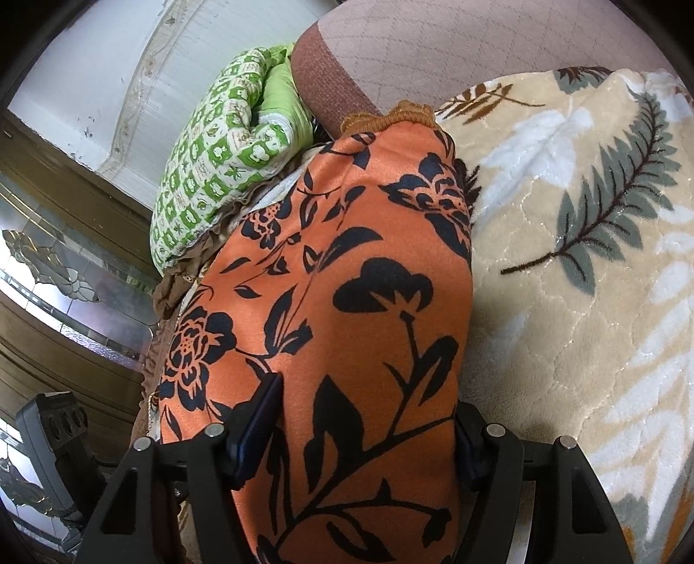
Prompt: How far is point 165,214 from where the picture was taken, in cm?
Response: Approx. 40.0 cm

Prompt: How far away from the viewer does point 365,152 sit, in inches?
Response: Approx. 5.2 in

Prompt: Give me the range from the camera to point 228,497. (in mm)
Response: Approx. 49 mm

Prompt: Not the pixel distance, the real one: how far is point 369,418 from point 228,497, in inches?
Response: Approx. 1.8 in

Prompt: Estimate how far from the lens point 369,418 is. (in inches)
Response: Approx. 2.9 in

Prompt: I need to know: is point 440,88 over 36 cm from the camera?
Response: No

